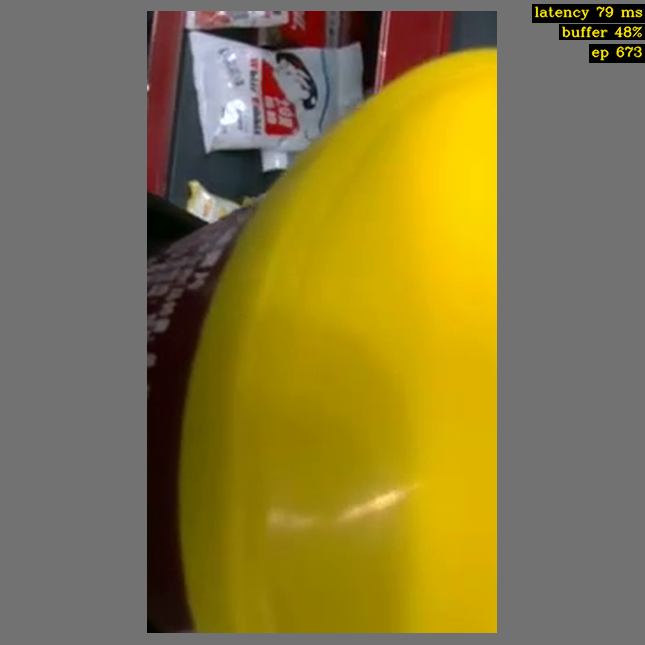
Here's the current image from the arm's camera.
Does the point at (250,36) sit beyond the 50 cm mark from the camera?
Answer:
yes
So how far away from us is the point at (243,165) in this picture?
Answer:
72.9 cm
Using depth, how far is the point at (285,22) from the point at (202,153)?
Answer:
18.7 cm
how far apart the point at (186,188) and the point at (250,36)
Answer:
20.6 cm
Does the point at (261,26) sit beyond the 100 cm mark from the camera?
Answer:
no
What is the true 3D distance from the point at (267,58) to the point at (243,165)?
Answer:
12.7 cm
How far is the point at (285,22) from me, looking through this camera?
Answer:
72.0 cm
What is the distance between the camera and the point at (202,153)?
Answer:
69.8 cm
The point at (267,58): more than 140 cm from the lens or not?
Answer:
no
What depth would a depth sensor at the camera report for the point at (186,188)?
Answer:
68.6 cm
